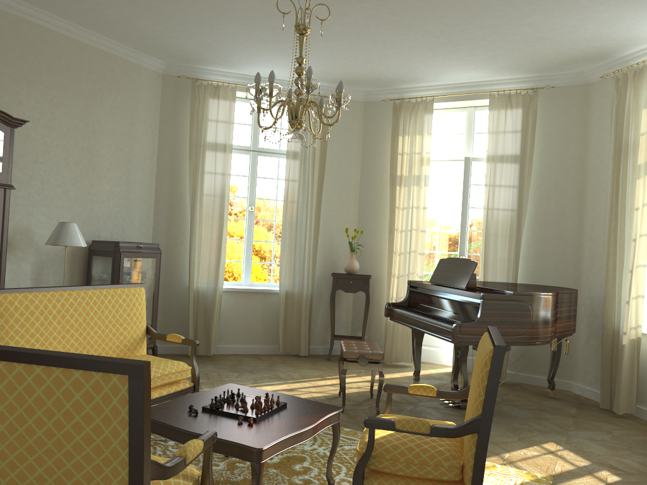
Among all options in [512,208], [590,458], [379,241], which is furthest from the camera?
[379,241]

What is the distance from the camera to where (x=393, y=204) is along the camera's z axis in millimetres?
7321

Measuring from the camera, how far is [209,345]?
6.91m

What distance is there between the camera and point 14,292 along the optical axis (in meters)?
3.52

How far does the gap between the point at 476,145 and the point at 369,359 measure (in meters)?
3.61

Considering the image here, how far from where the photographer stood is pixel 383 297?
750 cm

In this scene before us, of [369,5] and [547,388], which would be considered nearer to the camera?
[369,5]

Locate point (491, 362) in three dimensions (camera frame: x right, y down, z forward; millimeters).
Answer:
(743, 533, 2483)

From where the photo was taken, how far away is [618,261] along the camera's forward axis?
558cm

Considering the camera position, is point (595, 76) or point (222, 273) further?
point (222, 273)

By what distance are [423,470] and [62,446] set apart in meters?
1.55

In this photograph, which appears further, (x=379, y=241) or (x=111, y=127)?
(x=379, y=241)

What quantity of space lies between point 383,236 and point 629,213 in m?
3.02

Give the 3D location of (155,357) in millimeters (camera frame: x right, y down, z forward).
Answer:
(-1235, 846, 4111)

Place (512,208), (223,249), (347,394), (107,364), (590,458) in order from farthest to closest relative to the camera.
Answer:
(223,249) → (512,208) → (347,394) → (590,458) → (107,364)

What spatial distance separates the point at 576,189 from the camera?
21.0 ft

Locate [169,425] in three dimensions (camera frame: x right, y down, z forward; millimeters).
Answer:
(-806, 958, 2925)

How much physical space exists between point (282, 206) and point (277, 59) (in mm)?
2049

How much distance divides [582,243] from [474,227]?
4.17 ft

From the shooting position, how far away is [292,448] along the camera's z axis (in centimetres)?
402

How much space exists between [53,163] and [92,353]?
2.66 metres

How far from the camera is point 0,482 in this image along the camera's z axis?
1.85 m

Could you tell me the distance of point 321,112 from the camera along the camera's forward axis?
3669 millimetres
